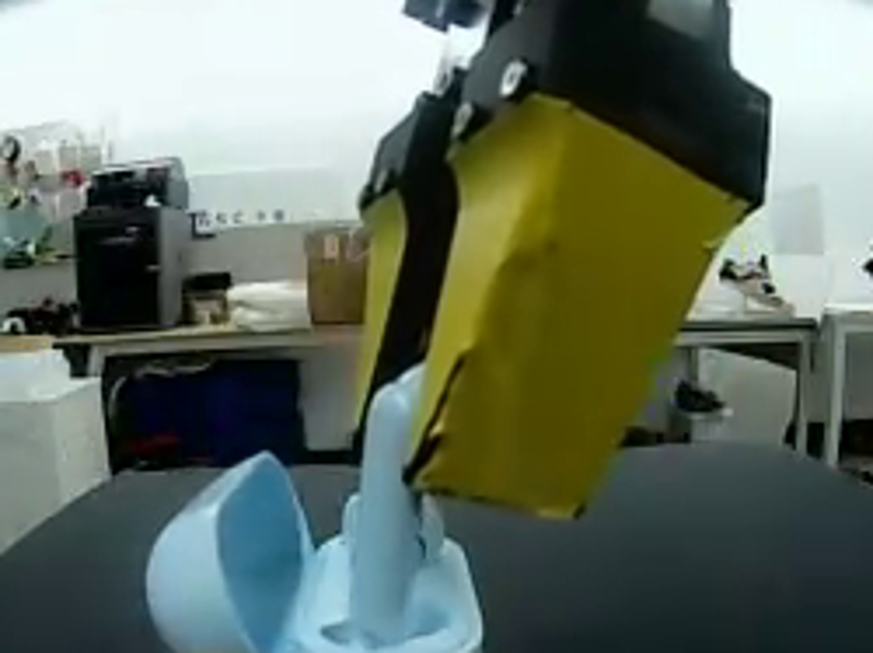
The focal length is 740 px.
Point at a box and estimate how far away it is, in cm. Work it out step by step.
Pixel: (336, 253)
Endpoints: (336, 228), (336, 323)
Size in pixels = 323 − 228 = 95 px
True size ≈ 32.3 cm
Distance = focal length × true size / size in pixels = 740 × 32.3 / 95 = 251.6 cm
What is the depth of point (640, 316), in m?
0.066
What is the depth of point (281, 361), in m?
3.032
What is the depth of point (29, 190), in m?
3.002
